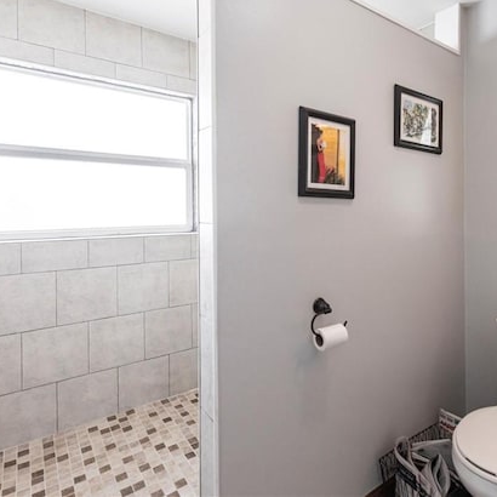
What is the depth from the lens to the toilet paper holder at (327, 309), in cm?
154.6
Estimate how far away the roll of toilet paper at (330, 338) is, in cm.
148.2
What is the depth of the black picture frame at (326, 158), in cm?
156.2
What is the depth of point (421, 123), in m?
1.973
